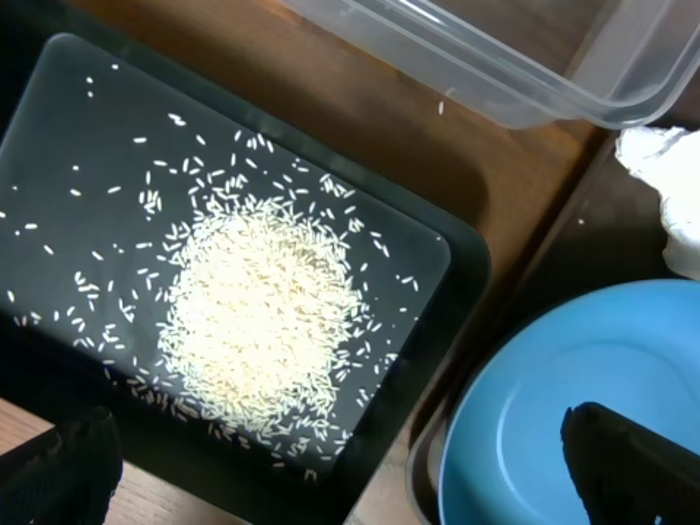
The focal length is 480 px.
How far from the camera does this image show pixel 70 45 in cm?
24.6

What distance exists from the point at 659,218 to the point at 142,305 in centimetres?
28.9

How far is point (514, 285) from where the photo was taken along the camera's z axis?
0.875 ft

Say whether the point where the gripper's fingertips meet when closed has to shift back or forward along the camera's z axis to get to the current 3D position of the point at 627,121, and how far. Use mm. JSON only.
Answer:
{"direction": "forward", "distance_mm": 68}

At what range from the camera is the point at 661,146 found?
0.793 feet

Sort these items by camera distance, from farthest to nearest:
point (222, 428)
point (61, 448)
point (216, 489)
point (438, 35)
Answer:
point (222, 428) > point (216, 489) > point (438, 35) > point (61, 448)

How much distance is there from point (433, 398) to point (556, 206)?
12.8 cm

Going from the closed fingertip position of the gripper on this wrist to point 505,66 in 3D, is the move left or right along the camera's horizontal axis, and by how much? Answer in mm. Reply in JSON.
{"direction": "right", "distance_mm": 56}

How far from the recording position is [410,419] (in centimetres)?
27.7

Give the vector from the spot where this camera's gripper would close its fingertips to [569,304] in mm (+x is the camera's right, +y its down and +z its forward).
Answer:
(103, -15, 122)

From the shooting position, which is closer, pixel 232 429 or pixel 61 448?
pixel 61 448

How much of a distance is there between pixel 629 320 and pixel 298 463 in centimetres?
20.1

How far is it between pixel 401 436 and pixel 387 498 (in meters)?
0.040

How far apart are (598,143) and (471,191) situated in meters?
0.073

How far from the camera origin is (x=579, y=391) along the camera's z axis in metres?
0.269

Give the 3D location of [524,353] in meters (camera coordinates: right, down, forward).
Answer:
(0.092, 0.048, 0.253)

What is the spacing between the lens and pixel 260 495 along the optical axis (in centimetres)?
26.1

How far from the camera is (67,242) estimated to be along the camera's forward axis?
26.0 cm

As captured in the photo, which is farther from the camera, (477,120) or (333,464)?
(333,464)

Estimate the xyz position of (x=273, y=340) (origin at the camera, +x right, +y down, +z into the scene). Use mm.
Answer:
(-43, 44, 266)

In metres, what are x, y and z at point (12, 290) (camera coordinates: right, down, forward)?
(-0.193, 0.016, 0.263)

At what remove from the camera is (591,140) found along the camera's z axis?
0.845 ft

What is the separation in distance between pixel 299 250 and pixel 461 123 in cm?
11.1

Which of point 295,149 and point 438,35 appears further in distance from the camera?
point 295,149

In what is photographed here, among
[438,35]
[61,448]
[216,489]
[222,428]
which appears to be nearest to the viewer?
[61,448]

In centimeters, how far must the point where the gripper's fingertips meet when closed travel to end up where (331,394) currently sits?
18.1

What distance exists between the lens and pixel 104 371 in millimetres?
269
